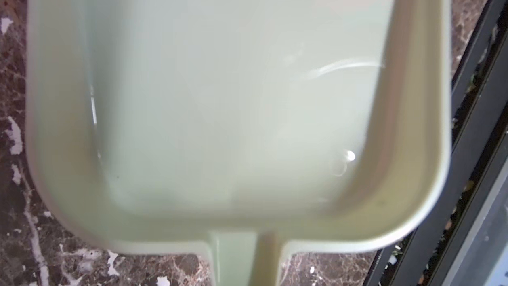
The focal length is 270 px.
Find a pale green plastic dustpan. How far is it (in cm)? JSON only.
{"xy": [240, 123], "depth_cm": 9.4}
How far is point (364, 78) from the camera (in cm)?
9.5
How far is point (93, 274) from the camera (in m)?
0.19
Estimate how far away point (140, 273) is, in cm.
19.0
